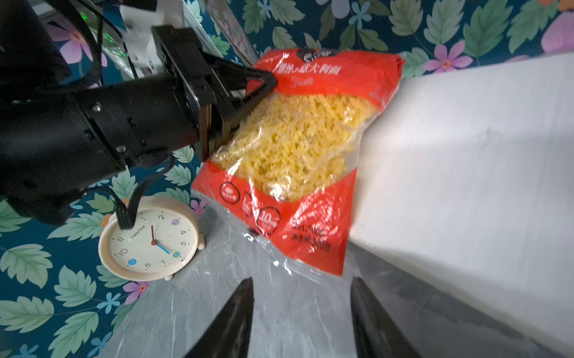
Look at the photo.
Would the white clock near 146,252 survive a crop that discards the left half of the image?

No.

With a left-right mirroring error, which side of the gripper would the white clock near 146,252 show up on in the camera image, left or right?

Right.

